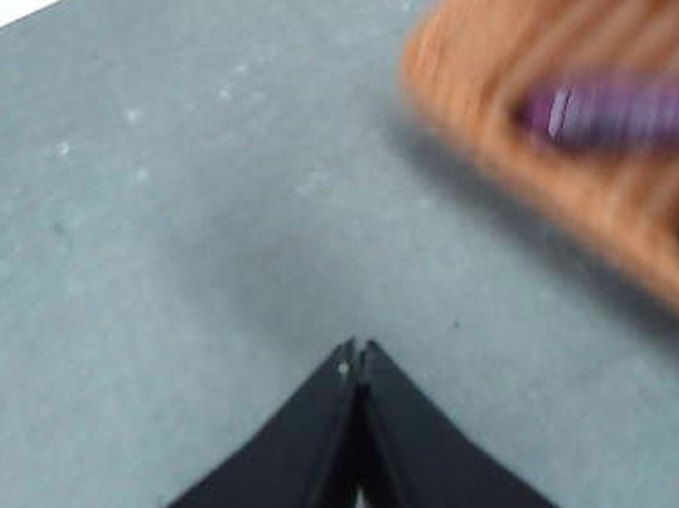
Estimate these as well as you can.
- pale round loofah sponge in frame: 0
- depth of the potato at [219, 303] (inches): potato not found
